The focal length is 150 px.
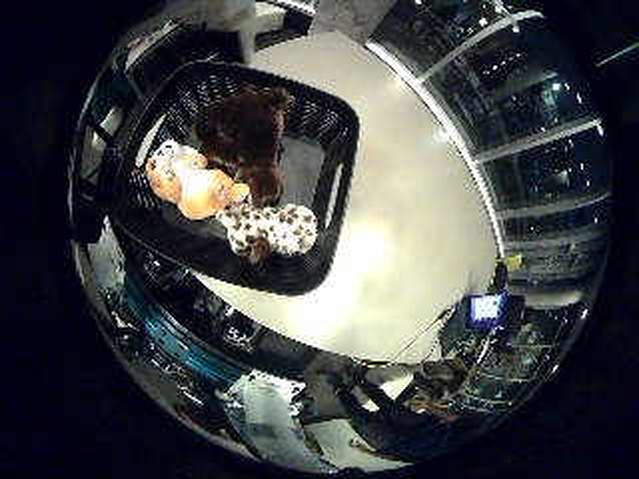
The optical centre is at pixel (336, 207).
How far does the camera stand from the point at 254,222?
199 millimetres

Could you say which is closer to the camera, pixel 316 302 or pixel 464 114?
pixel 316 302

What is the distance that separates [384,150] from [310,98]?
0.270 m

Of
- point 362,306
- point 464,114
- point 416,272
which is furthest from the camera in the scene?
point 464,114

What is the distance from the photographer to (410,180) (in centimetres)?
44.8

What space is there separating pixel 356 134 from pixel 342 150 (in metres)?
0.040

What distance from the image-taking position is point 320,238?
233 millimetres

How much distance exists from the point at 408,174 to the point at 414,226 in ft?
0.540

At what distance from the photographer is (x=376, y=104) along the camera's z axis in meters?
0.435

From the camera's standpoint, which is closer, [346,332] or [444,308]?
[346,332]

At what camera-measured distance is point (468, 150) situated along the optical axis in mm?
1575

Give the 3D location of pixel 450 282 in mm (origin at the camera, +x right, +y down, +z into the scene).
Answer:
(476, 354, 494)

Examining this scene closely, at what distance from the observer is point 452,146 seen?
0.615 metres

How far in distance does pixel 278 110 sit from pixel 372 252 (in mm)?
360

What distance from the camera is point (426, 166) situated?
49.4cm

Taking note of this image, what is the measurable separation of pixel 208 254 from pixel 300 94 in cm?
29.2

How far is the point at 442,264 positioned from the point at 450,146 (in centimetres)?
54.5

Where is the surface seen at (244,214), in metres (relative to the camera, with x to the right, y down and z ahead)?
(-0.142, 0.022, 0.201)

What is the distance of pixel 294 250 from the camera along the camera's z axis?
0.213 m

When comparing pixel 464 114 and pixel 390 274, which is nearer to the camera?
pixel 390 274

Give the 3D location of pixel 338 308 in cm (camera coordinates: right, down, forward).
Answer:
(-0.2, 26.0, 31.0)

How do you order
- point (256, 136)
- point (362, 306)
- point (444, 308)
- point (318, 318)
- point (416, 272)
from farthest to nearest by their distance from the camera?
point (444, 308), point (416, 272), point (362, 306), point (318, 318), point (256, 136)

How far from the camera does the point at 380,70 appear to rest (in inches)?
18.91
